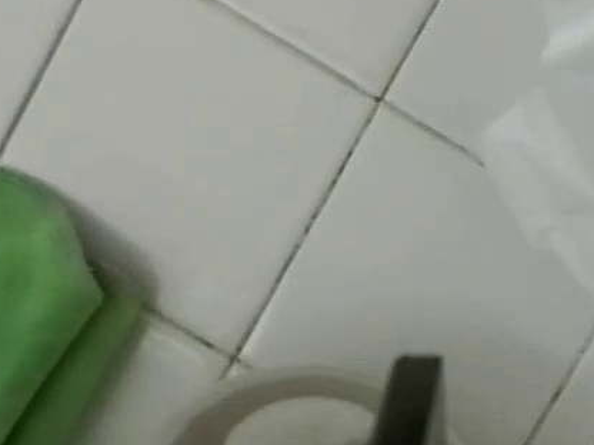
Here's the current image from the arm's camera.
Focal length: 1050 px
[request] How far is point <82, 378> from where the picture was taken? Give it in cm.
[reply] 40.1 centimetres
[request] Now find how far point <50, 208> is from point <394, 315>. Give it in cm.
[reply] 12.9 centimetres
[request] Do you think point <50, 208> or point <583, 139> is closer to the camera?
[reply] Point <583, 139>
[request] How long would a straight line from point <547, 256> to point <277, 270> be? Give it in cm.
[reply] 10.1 centimetres
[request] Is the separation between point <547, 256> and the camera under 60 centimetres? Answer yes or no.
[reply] Yes
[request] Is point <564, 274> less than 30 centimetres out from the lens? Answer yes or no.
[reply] No
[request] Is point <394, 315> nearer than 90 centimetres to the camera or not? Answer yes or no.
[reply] Yes
